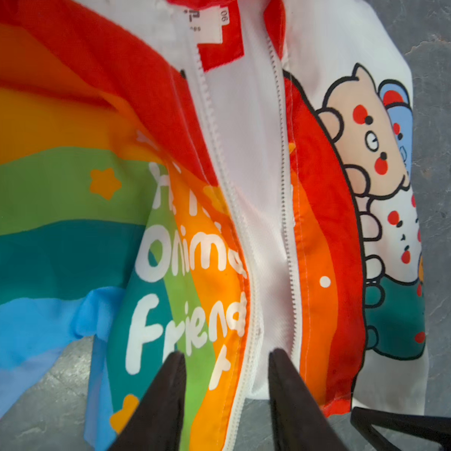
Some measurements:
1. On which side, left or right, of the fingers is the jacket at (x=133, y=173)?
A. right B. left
B.
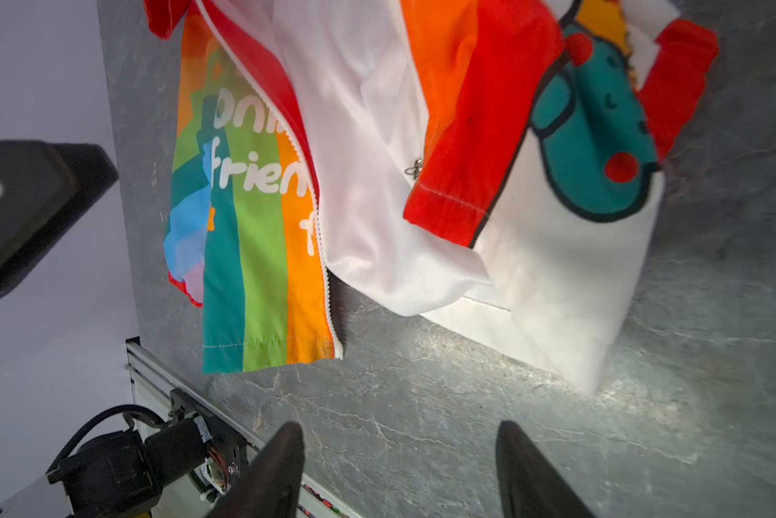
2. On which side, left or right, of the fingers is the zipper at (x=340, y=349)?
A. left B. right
A.
